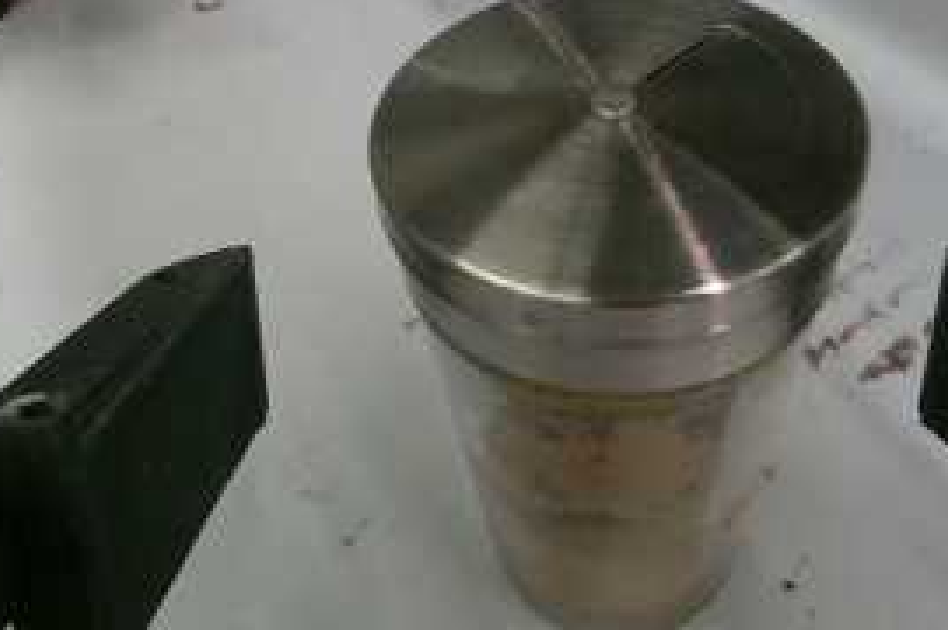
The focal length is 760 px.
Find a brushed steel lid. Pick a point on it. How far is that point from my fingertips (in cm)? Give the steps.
Where the fingertips would meet: pixel (579, 295), depth: about 11.2 cm
Brushed steel lid: pixel (620, 124), depth: about 7.5 cm
Forward = object depth - fingertip depth = 7.5 - 11.2 = -3.7 cm
Right of the fingertips: about 0.1 cm
Down from the fingertips: about -2.0 cm
Total distance = sqrt(forward^2 + right^2 + down^2) = sqrt((-3.7)^2 + 0.1^2 + (-2.0)^2) = 4.2 cm
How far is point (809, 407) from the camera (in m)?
0.161
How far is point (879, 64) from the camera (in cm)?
23.8
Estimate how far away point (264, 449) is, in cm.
16.6
